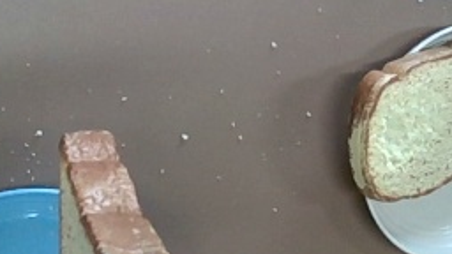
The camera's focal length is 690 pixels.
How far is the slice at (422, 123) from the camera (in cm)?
53.0
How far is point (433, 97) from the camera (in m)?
0.499
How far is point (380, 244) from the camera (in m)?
0.564
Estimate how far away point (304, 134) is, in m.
0.516
